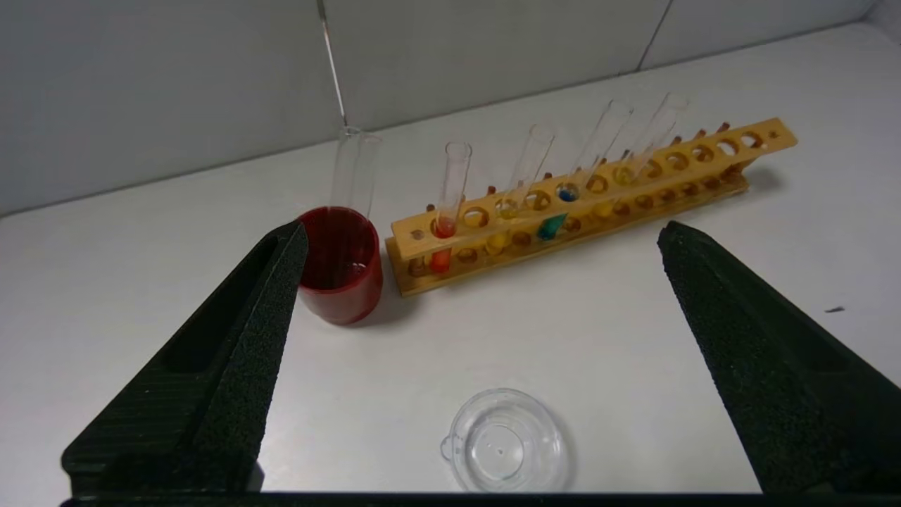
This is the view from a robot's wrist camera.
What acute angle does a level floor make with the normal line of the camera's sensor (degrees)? 61
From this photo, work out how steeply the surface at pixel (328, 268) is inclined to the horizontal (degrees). 63
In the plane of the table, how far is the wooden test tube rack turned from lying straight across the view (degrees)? 21
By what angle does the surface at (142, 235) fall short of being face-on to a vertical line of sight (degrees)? 0
